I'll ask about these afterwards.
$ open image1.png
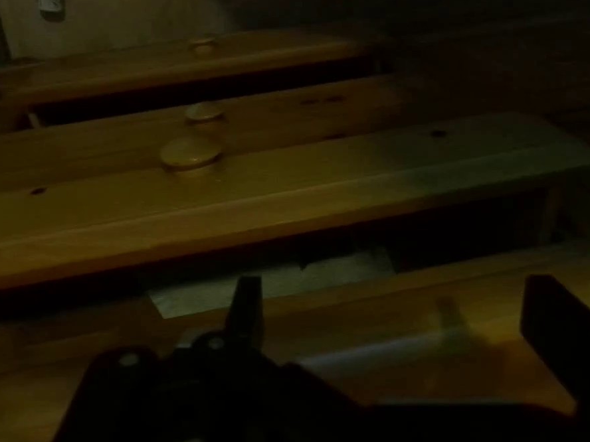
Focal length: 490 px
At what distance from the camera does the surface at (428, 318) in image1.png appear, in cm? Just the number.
22.0
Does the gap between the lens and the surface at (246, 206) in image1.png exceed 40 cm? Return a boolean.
False
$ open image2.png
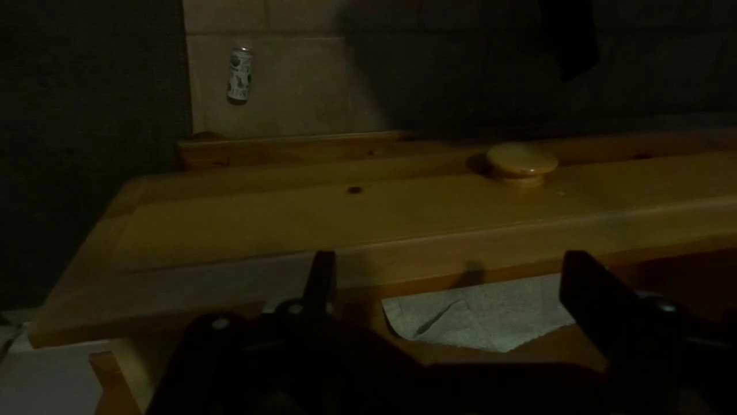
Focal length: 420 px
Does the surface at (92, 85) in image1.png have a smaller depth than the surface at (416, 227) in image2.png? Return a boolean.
False
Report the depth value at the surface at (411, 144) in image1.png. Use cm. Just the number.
34.7
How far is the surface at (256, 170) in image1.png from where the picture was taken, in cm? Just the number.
33.4
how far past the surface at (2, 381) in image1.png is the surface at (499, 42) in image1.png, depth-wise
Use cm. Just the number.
50.0
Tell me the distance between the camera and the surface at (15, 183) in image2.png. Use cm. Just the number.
86.3
